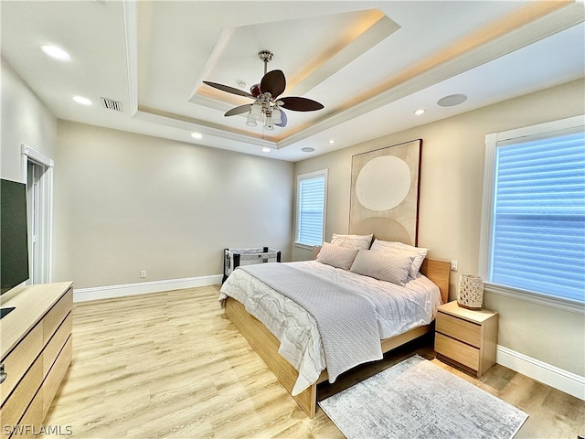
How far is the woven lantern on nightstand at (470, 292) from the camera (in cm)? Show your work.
Opposite edges: (470, 274), (470, 309)
Physical size ≈ 36.2 cm
Size in pixels = 309 - 274 = 35 px
Focal length ≈ 240 px
Distance from the camera = focal length * physical size / size in pixels = 240 * 36.2 / 35 = 248.2 cm
